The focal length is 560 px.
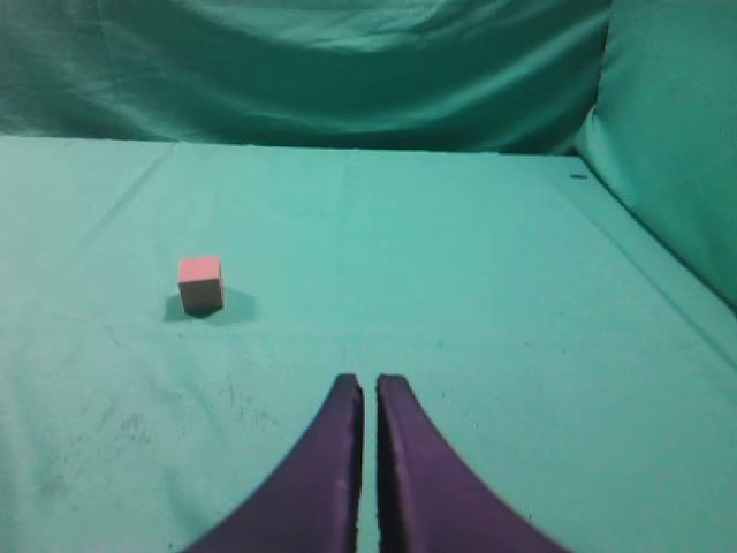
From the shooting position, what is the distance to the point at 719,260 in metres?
0.415

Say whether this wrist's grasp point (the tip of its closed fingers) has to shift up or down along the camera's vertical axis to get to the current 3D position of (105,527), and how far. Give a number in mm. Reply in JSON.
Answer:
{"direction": "down", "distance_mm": 105}

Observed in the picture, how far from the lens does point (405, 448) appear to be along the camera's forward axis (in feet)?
0.281

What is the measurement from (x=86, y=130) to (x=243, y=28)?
224 millimetres

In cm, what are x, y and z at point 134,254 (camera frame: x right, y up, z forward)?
(-19.4, 0.1, 46.6)

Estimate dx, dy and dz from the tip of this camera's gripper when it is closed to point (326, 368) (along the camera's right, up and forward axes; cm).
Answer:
(-2.7, -4.6, 23.9)

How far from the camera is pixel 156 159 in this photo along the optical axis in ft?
2.011

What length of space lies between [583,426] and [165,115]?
1.740 ft

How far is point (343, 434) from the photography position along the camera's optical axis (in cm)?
8.9

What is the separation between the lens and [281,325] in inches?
15.48

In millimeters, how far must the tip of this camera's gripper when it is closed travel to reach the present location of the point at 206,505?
206

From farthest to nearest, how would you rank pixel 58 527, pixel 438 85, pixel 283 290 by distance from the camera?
pixel 438 85
pixel 283 290
pixel 58 527

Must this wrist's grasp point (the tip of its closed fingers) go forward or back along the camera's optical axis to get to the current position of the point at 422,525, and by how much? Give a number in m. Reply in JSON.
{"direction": "back", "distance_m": 0.055}

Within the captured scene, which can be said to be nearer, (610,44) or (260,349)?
(260,349)

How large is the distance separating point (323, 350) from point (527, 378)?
132 mm

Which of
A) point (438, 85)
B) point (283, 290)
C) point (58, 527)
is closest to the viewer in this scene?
point (58, 527)

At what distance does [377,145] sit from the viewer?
2.098ft

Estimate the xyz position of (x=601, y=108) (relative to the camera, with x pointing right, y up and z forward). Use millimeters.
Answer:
(239, 152, 589)

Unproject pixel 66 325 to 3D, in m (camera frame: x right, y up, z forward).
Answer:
(-0.211, -0.048, 0.394)

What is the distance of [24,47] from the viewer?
596 millimetres

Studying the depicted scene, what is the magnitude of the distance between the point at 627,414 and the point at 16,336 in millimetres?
393

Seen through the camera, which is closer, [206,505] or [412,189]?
[206,505]

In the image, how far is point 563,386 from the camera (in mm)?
347

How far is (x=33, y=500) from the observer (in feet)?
0.934

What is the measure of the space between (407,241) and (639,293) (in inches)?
7.20

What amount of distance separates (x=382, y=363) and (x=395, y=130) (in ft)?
1.109
